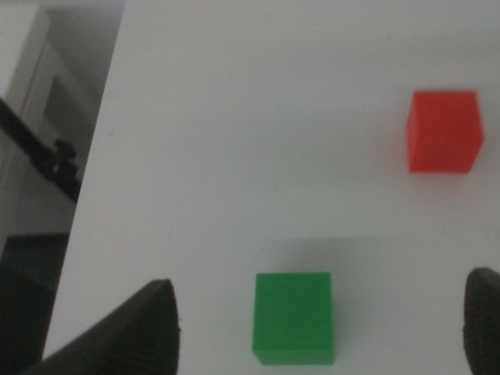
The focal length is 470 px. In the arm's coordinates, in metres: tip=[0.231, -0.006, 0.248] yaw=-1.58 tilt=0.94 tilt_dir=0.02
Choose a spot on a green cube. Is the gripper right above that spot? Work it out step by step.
Green cube: at (292, 317)
Spot straight below the gripper: below the image
Gap right in the image ≈ -0.027 m
Gap up in the image ≈ 0.051 m
Image right, in the arm's axes = (cos(yaw), sin(yaw)) = (cos(-1.58), sin(-1.58)) = (-0.009, -1.000)
Image up, in the arm's axes = (-sin(yaw), cos(yaw)) = (1.000, -0.009)
Move = gap right · image right + gap up · image up = -0.027 · (-0.009, -1.000) + 0.051 · (1.000, -0.009) = (0.051, 0.027) m
Target = tip + move = (0.231, -0.006) + (0.051, 0.027) = (0.282, 0.021) m
Distance to move = √(0.051² + 0.027²) = 0.058 m
Lined up (within 0.02 m)? 0.058 ≥ 0.02, so no
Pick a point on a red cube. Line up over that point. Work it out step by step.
Red cube: at (445, 129)
Spot straight below the gripper: below the image
Gap right in the image ≈ 0.092 m
Gap up in the image ≈ 0.188 m
Image right, in the arm's axes = (cos(yaw), sin(yaw)) = (cos(-1.58), sin(-1.58)) = (-0.009, -1.000)
Image up, in the arm's axes = (-sin(yaw), cos(yaw)) = (1.000, -0.009)
Move = gap right · image right + gap up · image up = 0.092 · (-0.009, -1.000) + 0.188 · (1.000, -0.009) = (0.187, -0.094) m
Target = tip + move = (0.231, -0.006) + (0.187, -0.094) = (0.418, -0.100) m
Distance to move = √(0.187² + (-0.094)²) = 0.209 m
Already lined up (within 0.02 m)? 0.209 ≥ 0.02, so no
